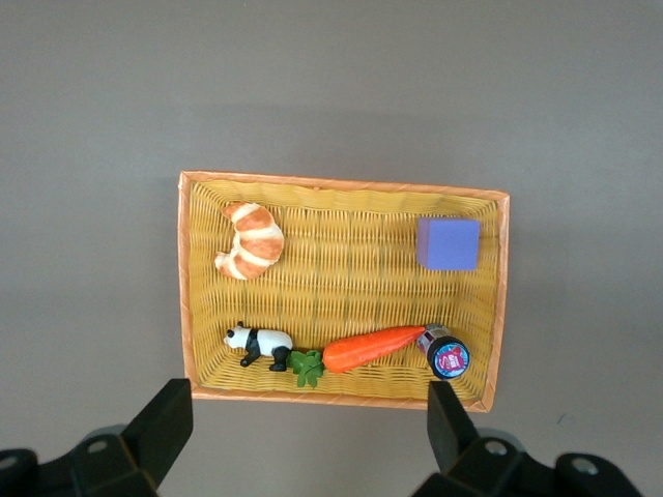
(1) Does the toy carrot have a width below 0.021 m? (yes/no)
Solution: no
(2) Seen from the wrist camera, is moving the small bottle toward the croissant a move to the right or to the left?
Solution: left
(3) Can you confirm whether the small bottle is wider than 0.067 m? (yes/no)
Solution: no
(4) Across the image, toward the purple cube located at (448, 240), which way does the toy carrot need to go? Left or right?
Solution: right
